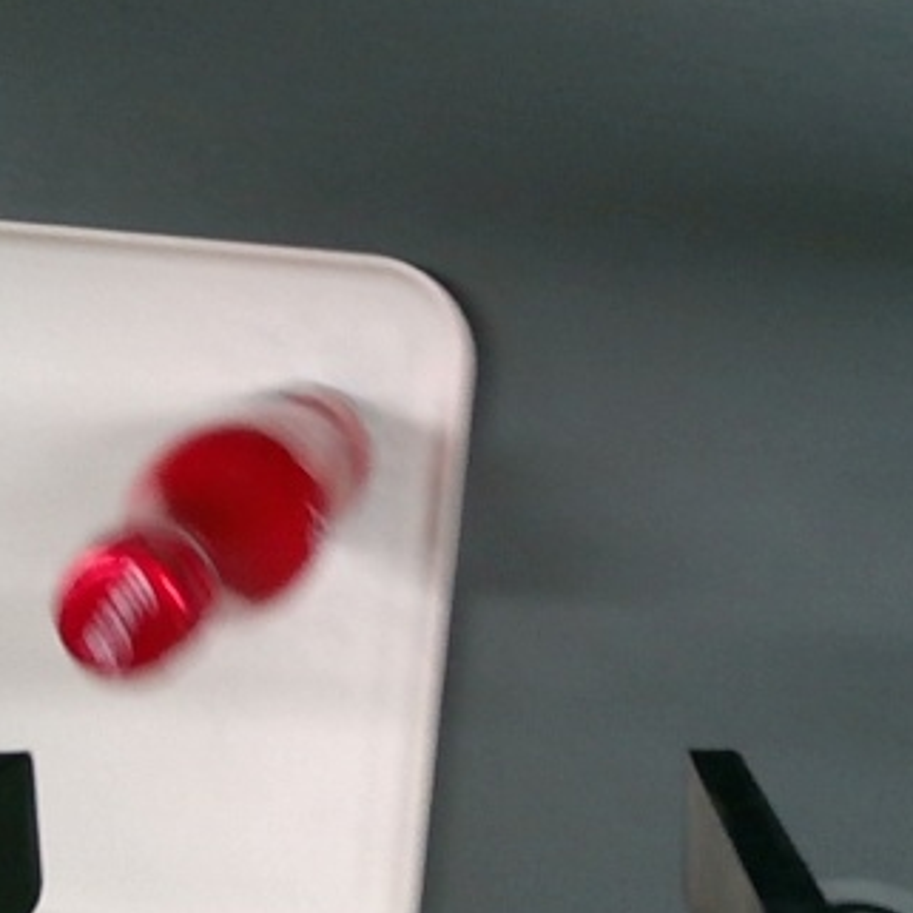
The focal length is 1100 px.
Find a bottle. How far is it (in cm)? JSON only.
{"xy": [228, 510], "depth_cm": 26.2}
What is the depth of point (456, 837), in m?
0.404
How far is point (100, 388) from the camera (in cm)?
39.3
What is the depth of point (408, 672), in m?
0.398
